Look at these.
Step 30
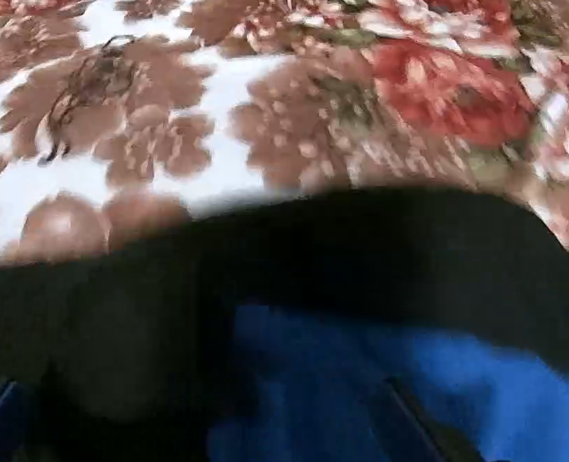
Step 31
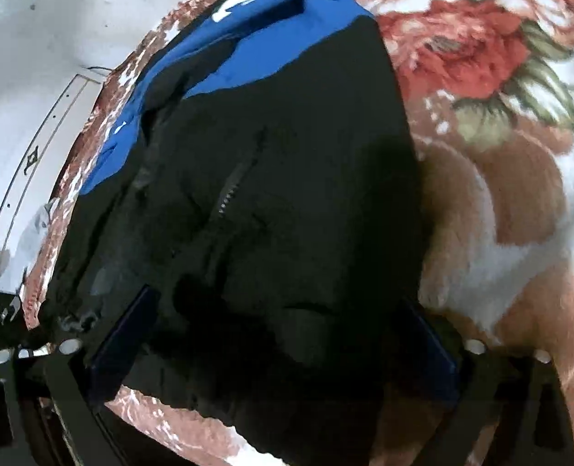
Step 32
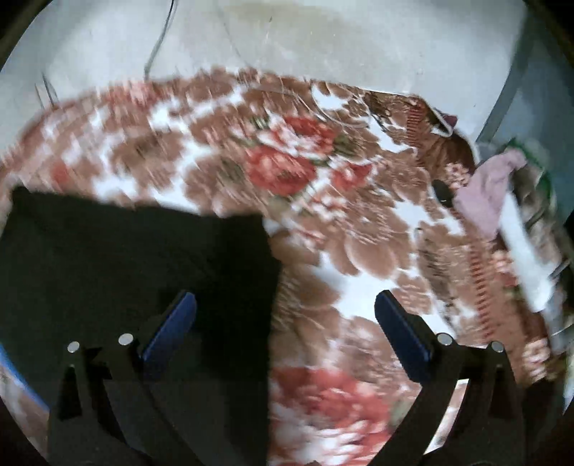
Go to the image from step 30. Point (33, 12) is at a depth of 45.8 cm.
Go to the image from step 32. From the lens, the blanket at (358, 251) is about 32.0 cm away.
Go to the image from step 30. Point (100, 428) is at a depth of 11.8 cm.
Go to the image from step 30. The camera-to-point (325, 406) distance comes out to 13.2 cm.
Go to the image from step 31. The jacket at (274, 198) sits 14.6 cm from the camera.
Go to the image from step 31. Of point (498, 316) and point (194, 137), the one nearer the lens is point (498, 316).
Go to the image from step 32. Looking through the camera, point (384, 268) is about 30.9 cm away.
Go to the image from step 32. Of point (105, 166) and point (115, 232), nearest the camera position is point (115, 232).
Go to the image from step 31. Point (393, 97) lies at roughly 12.9 cm from the camera.
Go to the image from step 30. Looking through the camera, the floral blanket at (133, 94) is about 32.8 cm away.
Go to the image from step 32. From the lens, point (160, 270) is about 20.8 cm away.
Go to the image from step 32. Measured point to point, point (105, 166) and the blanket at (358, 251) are 52.1 cm apart.
